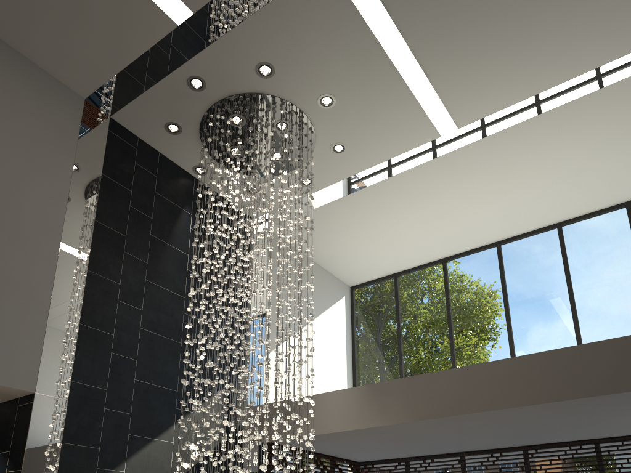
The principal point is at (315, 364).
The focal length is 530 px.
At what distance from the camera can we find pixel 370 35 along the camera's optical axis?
4.80 metres

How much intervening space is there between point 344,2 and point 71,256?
3.31 m

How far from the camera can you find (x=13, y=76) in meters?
4.85

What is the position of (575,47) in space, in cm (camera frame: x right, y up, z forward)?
(241, 294, 493)

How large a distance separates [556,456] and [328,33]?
5.50 metres

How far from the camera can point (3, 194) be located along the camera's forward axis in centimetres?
457

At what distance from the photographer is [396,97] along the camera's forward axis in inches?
215

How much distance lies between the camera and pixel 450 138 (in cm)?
603

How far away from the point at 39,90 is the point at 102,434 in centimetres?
333

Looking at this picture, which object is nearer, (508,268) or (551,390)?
(551,390)

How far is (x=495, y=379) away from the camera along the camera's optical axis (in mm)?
5225

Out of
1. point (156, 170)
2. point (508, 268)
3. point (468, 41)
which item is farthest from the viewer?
point (508, 268)

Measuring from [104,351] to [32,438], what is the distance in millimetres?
1068

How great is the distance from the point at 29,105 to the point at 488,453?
6646mm

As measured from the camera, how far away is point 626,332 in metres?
6.78

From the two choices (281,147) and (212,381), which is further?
(281,147)

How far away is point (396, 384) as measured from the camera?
5.85 m

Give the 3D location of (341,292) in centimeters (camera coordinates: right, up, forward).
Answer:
(44, 124, 922)

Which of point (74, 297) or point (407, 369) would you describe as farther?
point (407, 369)

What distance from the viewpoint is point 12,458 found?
4412 millimetres

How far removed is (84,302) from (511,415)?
4324 mm

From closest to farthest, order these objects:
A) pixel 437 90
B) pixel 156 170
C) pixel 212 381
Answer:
pixel 212 381
pixel 437 90
pixel 156 170

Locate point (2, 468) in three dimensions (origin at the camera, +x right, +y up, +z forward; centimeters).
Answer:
(-262, -88, 445)
